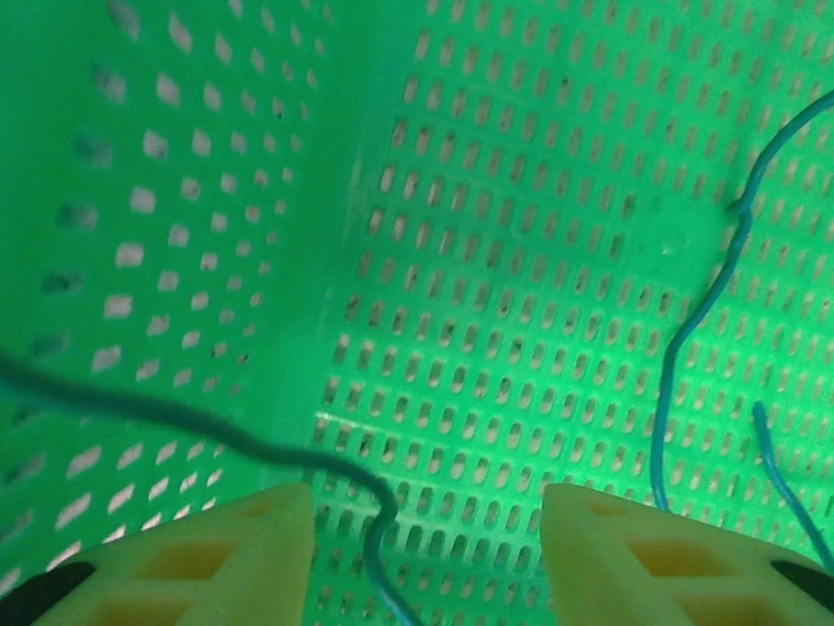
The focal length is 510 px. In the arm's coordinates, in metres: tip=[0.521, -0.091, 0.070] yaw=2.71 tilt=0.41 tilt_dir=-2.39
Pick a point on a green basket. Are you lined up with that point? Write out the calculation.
Green basket: pixel (409, 238)
Going straight down, the gripper lands at: (396, 430)
Gap right in the picture ≈ 0.004 m
Gap up in the picture ≈ 0.053 m
Picture right, in the arm's axes = (cos(yaw), sin(yaw)) = (cos(2.71), sin(2.71)) = (-0.908, 0.418)
Picture up, in the arm's axes = (-sin(yaw), cos(yaw)) = (-0.418, -0.908)
Move = gap right × picture right + gap up × picture up = 0.004 × (-0.908, 0.418) + 0.053 × (-0.418, -0.908) = (-0.026, -0.046) m
Goal = tip + move = (0.521, -0.091) + (-0.026, -0.046) = (0.495, -0.137) m
Distance to move = √((-0.026)² + (-0.046)²) = 0.053 m
Lined up (within 0.02 m)? 0.053 ≥ 0.02, so no
